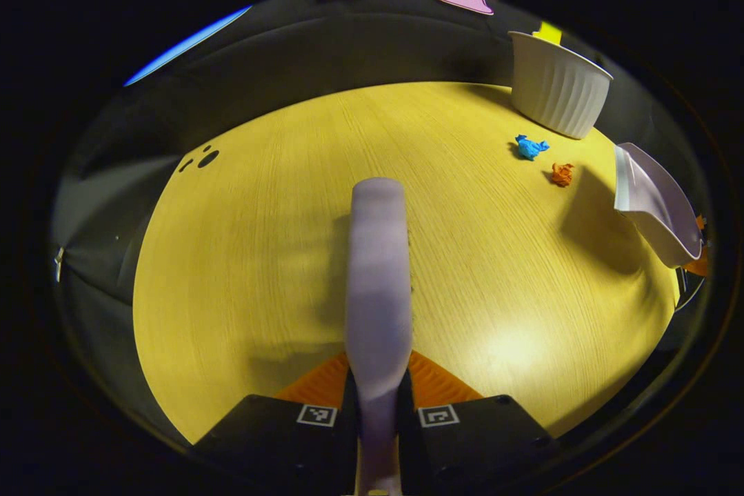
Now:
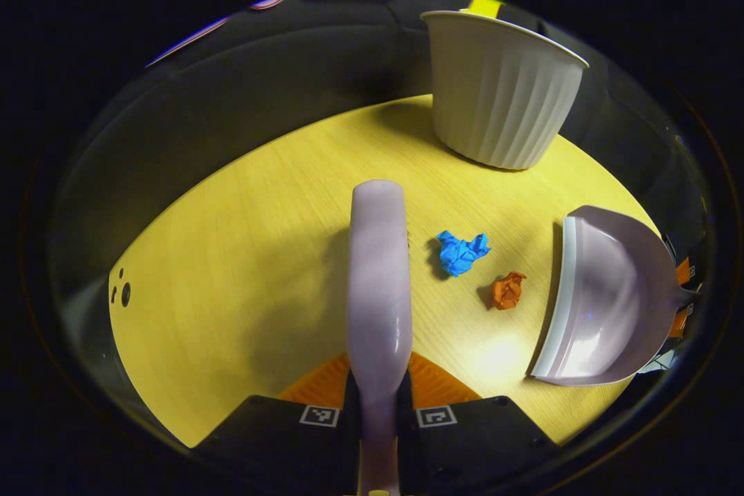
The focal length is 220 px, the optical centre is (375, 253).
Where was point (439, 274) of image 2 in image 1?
[517, 156]
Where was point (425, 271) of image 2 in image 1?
[510, 151]
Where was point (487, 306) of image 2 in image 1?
[550, 181]
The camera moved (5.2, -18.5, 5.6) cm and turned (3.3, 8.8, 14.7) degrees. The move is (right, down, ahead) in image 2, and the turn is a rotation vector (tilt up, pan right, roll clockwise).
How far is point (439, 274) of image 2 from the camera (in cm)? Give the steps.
Match in image 1: (517, 156)
Lens distortion: too large to triangulate
Depth by eye ≈ 18.4 cm
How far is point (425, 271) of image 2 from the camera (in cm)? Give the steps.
Match in image 1: (510, 151)
Lens distortion: too large to triangulate
Depth by eye ≈ 18.6 cm
